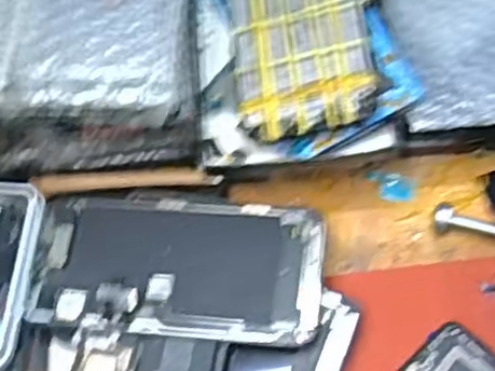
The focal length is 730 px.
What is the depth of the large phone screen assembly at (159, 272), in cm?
38.0
